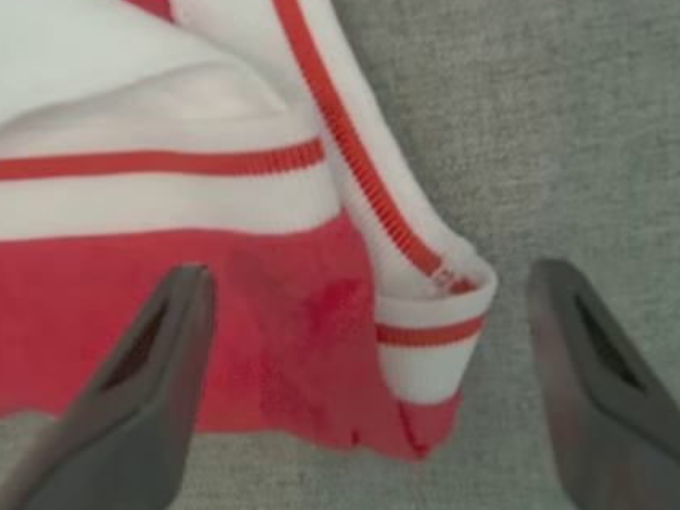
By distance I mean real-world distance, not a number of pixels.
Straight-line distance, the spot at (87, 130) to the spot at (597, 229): 0.081 m.
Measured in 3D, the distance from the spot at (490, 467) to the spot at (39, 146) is 0.092 m.
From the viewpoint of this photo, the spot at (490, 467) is 0.136 m away.
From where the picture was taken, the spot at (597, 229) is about 0.122 m away.
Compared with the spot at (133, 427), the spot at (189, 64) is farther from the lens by 0.032 m.
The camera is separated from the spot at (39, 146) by 0.126 m.
